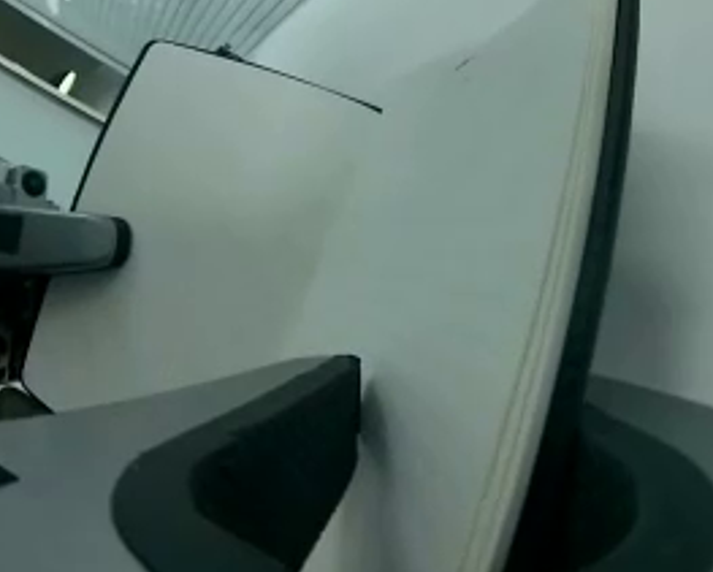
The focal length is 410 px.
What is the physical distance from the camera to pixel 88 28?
2.779ft

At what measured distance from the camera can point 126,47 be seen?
880 millimetres

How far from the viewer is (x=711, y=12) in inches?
3.35

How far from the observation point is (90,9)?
2.481 ft

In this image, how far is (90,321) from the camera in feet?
0.621

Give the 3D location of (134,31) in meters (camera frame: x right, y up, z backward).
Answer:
(-0.554, 0.558, -0.792)

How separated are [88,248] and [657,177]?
0.227m

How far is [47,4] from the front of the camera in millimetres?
798

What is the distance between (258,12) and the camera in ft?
1.951

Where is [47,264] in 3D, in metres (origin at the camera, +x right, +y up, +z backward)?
(-0.141, 0.001, -0.172)

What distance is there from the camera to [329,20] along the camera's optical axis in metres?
0.392

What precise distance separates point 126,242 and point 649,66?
23.1 cm

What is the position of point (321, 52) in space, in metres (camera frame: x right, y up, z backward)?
(-0.043, 0.238, -0.378)

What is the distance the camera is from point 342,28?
0.349 metres
